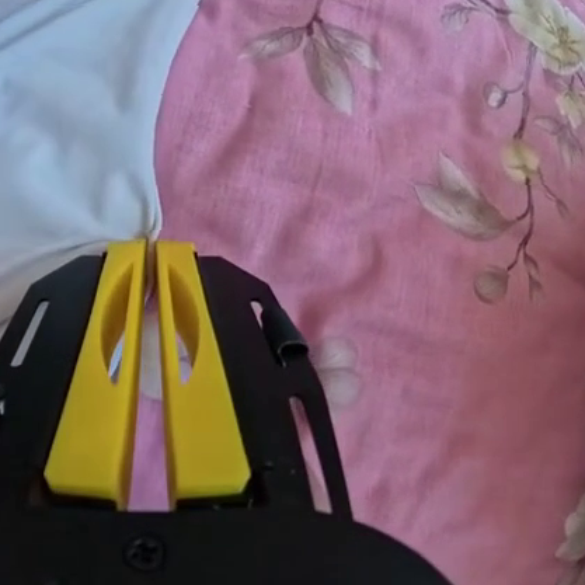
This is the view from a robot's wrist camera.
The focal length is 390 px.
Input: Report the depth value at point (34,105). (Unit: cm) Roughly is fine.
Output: 15 centimetres
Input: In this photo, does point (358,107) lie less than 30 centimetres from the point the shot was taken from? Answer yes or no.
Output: Yes
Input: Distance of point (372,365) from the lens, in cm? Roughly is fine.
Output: 18 centimetres
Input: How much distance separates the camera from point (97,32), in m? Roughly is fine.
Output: 0.16 metres
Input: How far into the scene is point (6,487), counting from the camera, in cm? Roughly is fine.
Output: 5 centimetres
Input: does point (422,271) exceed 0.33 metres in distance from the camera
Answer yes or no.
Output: No
